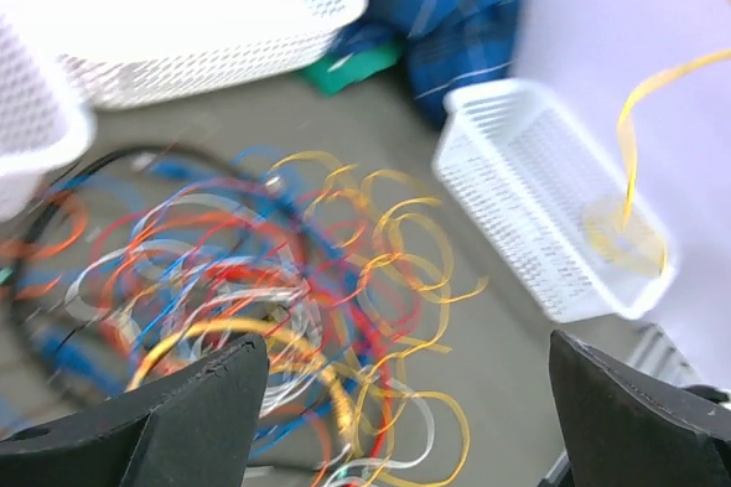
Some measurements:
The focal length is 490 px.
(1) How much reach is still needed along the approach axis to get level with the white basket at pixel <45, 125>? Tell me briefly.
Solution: Estimated 19.9 centimetres.
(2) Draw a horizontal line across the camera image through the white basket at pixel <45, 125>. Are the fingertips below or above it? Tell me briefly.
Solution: The fingertips appear below the white basket at pixel <45, 125> in the camera image.
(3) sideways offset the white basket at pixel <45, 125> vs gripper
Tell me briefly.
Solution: About 23.9 centimetres to the left.
